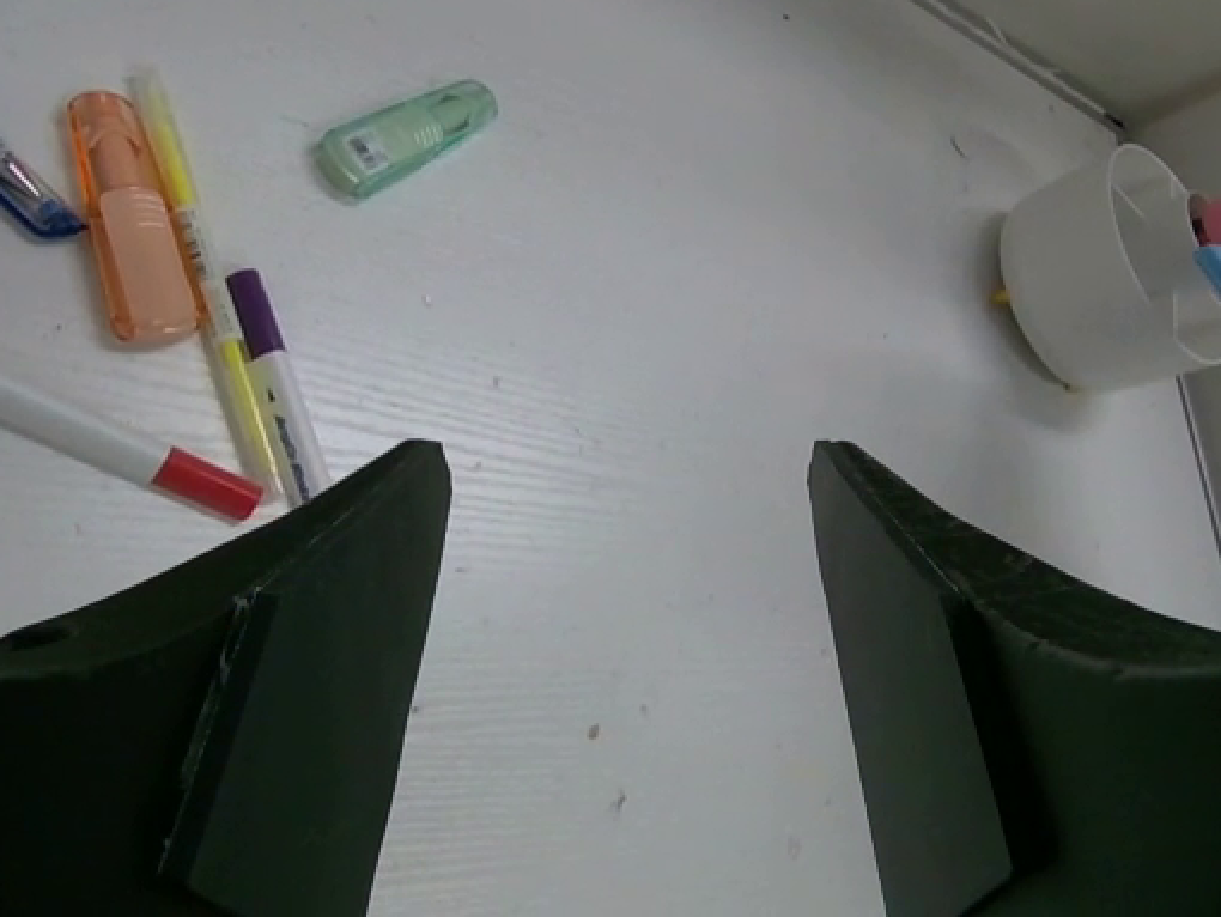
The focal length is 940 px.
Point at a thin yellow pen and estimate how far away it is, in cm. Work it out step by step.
Pixel: (221, 329)
Opposite edges: (146, 73), (267, 487)
Apparent span = √((267 − 146)² + (487 − 73)²) = 431 px
Real span ≈ 14.7 cm
Distance from the camera = focal length × real span / apparent span = 940 × 14.7 / 431 = 32.1 cm
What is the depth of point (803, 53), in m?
0.573
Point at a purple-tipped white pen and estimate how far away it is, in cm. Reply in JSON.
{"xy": [298, 451], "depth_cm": 30.5}
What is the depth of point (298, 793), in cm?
9.1
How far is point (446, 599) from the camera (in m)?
0.326
